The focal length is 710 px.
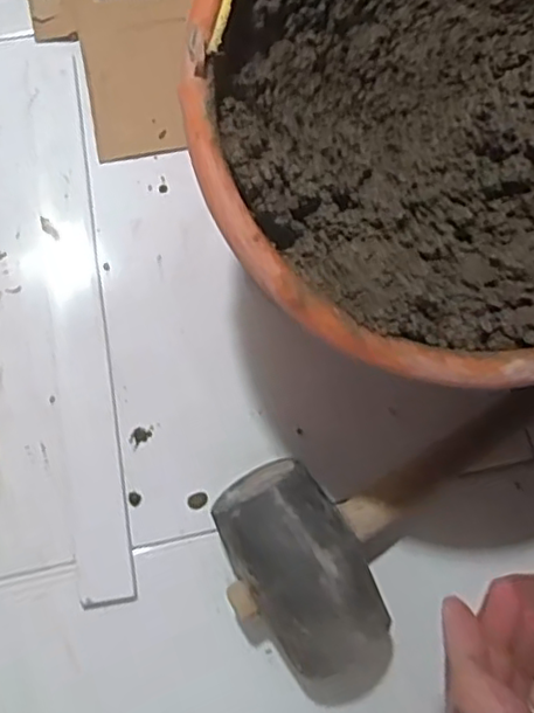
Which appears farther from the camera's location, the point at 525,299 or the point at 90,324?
the point at 90,324

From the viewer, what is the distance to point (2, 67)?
532 mm

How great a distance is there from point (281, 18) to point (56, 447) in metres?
0.313

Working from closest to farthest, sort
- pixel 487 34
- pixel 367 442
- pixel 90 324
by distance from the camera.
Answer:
pixel 487 34
pixel 90 324
pixel 367 442

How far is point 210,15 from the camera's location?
1.113 feet

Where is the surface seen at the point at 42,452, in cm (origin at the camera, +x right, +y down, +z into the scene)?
(-15.3, 6.5, 48.5)

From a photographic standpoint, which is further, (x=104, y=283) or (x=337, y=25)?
(x=104, y=283)

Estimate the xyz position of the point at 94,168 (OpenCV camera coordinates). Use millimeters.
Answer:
(-133, -144, 527)

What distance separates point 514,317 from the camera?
1.125 ft

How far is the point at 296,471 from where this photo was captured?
1.454 ft

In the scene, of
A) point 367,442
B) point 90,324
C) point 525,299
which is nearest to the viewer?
point 525,299

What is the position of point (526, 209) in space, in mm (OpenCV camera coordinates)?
(139, -81, 397)

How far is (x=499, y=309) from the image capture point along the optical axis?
34.5cm

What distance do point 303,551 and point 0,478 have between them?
206 mm

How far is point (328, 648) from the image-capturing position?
43.2 cm

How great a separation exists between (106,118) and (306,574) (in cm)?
35.6

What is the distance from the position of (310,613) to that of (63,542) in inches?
6.56

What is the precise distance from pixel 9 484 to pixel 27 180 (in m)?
0.223

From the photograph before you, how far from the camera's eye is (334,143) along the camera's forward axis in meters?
0.430

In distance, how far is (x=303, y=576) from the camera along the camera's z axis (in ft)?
1.402

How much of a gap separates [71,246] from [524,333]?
320 mm

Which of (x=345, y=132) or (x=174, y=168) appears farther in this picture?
(x=174, y=168)

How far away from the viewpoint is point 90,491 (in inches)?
19.17
